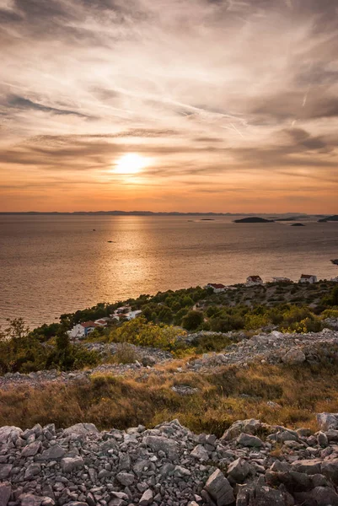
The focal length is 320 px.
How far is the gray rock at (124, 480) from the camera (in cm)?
625.0
